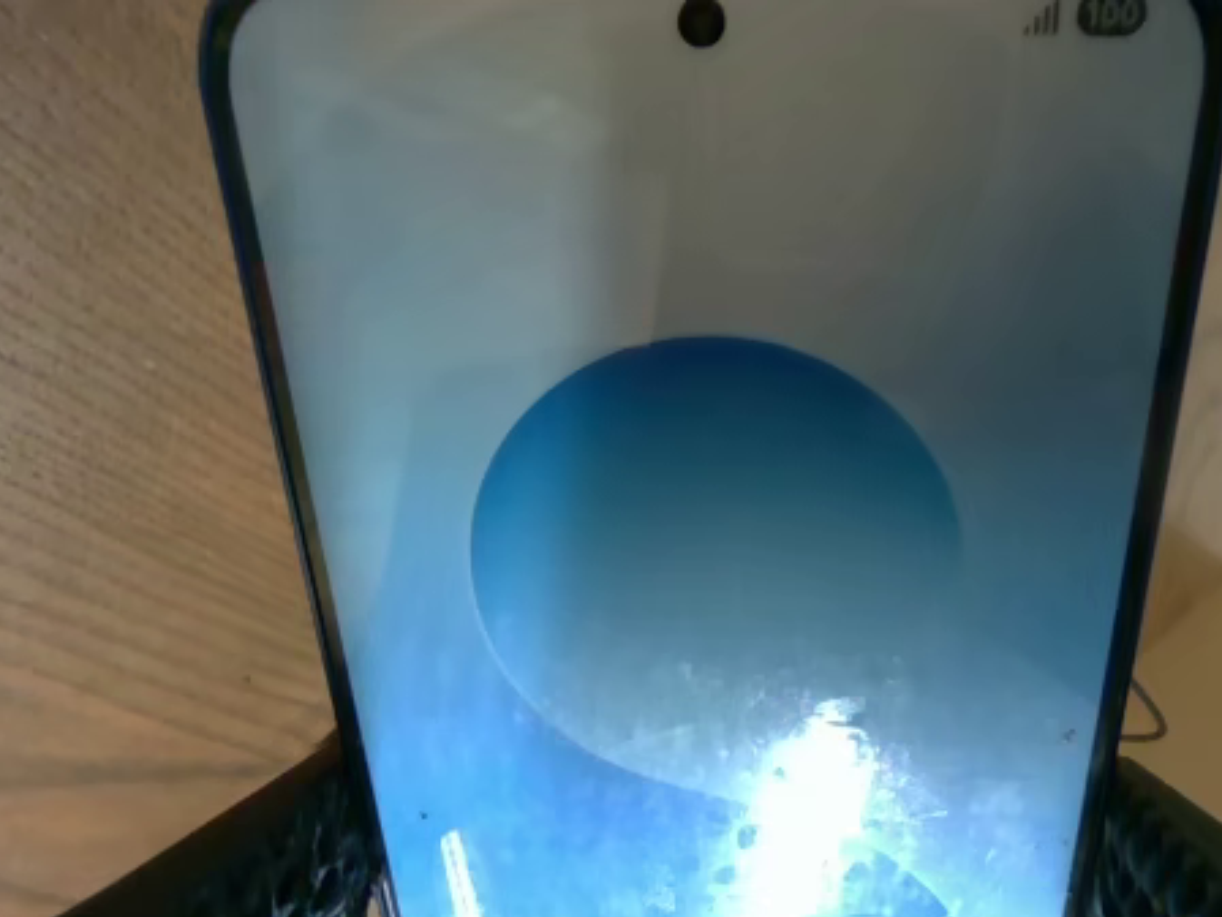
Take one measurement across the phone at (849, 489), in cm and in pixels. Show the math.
Actual span ≈ 7.6 cm
Edge pixels: (289, 489), (1160, 489)
Span in pixels = 1160 − 289 = 871 px
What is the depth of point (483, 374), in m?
0.07
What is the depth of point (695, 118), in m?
0.07
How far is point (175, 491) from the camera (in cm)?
21.2
